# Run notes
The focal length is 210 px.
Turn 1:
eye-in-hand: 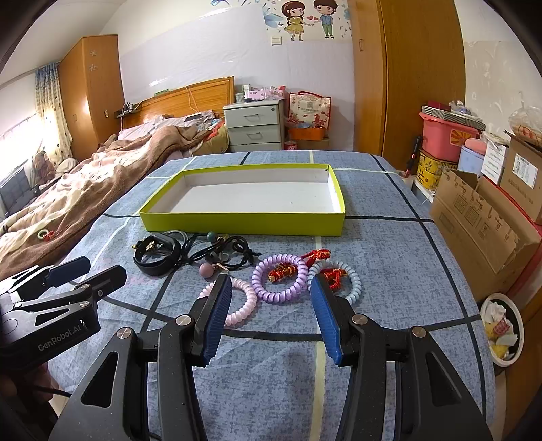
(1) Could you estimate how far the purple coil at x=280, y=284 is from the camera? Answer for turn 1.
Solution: 19.2 centimetres
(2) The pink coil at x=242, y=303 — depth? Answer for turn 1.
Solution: 17.8 centimetres
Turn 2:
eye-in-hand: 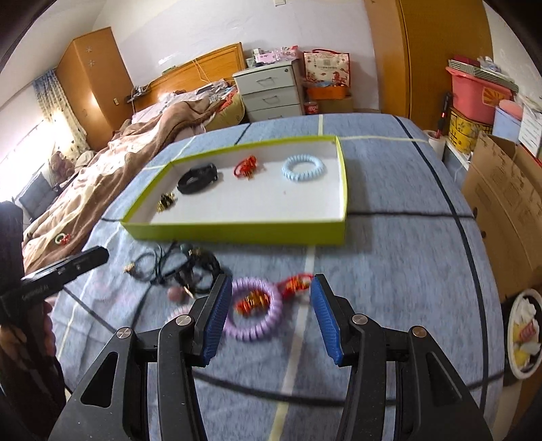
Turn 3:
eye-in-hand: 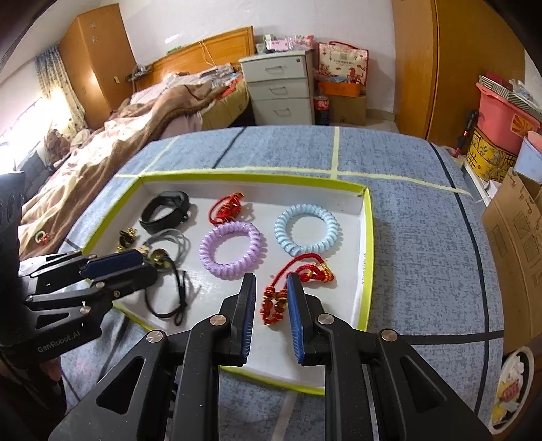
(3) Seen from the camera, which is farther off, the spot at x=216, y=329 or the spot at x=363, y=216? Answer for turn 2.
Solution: the spot at x=363, y=216
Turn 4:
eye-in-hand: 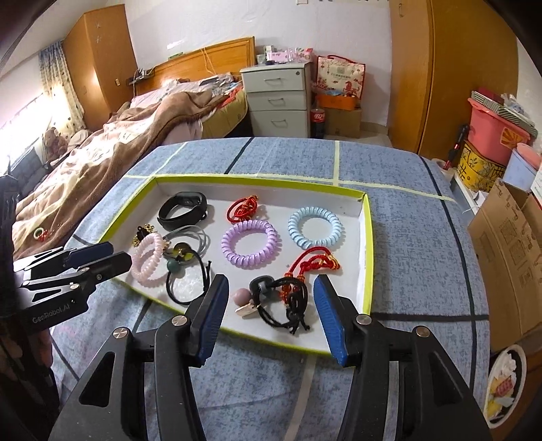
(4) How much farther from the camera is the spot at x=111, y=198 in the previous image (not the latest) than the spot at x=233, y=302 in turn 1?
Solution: 10.6 centimetres
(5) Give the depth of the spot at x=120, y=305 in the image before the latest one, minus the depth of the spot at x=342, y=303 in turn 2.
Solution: 6.2 centimetres
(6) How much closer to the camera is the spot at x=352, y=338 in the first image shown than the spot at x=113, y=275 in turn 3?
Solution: 4.4 centimetres
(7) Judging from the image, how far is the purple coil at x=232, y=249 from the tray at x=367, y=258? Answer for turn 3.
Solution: 10.8 centimetres
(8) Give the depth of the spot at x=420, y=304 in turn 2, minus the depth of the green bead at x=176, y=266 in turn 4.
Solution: -6.6 centimetres
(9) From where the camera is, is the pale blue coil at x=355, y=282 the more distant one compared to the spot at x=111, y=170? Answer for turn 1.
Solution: no
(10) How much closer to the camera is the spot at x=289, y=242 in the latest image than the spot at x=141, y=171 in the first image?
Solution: 53.3 centimetres
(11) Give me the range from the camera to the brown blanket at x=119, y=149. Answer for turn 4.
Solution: 61.2 centimetres
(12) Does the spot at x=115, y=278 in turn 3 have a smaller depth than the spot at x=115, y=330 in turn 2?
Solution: yes
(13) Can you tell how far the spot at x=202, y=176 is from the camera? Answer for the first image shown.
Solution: 37.3 centimetres
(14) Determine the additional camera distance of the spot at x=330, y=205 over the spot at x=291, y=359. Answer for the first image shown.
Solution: 15.7 centimetres
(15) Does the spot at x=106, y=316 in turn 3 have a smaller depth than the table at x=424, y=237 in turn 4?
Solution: yes
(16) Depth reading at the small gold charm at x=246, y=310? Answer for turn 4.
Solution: 14.9 centimetres
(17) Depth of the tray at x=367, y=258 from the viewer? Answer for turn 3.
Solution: 11.8 centimetres
